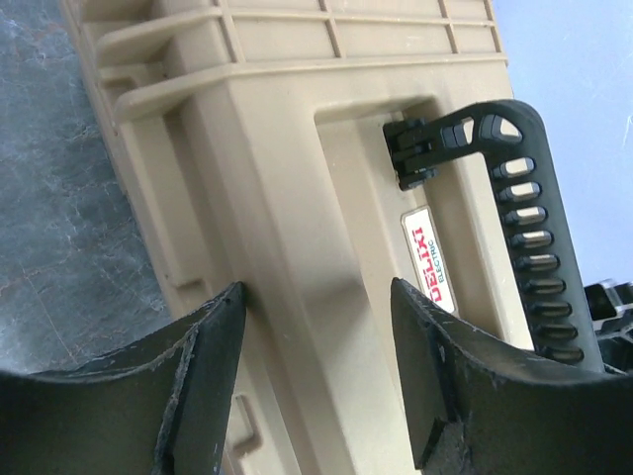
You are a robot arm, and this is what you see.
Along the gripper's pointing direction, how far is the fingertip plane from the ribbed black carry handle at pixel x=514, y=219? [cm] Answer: 3.1 centimeters
